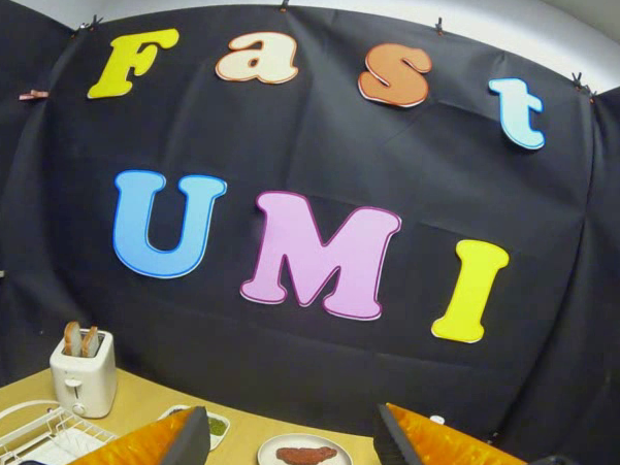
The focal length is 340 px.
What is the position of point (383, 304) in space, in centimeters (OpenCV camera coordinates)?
(17.9, 19.7, 78.9)

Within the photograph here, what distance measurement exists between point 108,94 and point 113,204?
0.42 metres

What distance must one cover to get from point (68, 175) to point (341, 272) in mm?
876

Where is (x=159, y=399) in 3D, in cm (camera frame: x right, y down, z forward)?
(-37.2, 45.9, 67.2)

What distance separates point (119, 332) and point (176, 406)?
0.32 metres

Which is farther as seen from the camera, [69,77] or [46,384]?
[69,77]

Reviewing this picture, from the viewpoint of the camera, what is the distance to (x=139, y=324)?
2.667 ft

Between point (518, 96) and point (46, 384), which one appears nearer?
point (46, 384)

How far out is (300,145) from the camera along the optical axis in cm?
81.0

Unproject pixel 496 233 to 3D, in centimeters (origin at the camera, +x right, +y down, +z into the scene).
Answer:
(48.2, -1.2, 78.3)

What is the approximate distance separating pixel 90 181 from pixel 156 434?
0.97 m

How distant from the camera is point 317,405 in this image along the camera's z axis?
771 millimetres

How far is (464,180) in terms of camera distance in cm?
79.0

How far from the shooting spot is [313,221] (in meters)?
0.81

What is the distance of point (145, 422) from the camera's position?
22.01 inches

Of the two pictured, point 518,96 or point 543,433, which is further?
point 518,96

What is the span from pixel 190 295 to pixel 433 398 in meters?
0.72

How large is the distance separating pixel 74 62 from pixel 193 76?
55.6cm

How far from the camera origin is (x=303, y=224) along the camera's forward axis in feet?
2.65

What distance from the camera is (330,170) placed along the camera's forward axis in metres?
0.81

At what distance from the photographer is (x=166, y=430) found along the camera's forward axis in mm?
100
